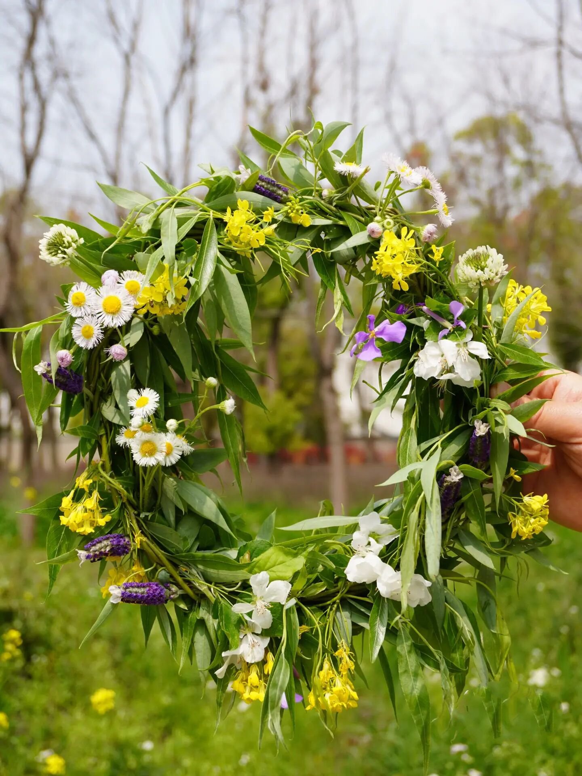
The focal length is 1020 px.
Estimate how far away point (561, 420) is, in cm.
61.5
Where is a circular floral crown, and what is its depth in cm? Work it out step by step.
Pixel: (166, 448)
Opposite edges: (194, 187), (427, 760)
Apparent span = √((427 - 194)² + (760 - 187)²) = 619 px
True span ≈ 35.3 cm
Depth = focal length × true span / apparent span = 1020 × 35.3 / 619 = 58.2 cm
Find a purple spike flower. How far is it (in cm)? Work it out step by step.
Pixel: (144, 593)
Opposite edges: (110, 593), (178, 593)
Apparent span = 178 - 110 = 68 px
True span ≈ 3.7 cm
Depth = focal length × true span / apparent span = 1020 × 3.7 / 68 = 55.5 cm
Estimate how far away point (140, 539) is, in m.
0.57
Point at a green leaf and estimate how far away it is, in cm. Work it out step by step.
Pixel: (233, 306)
Opposite edges: (219, 264), (253, 357)
Apparent span = √((253 - 219)² + (357 - 264)²) = 99 px
True span ≈ 5.5 cm
Depth = focal length × true span / apparent span = 1020 × 5.5 / 99 = 56.7 cm
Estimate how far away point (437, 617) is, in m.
0.56
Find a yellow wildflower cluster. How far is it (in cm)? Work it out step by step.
Pixel: (334, 684)
Opposite edges: (325, 711), (346, 645)
Apparent span = √((346 - 325)² + (711 - 645)²) = 69 px
True span ≈ 3.7 cm
Depth = focal length × true span / apparent span = 1020 × 3.7 / 69 = 54.7 cm
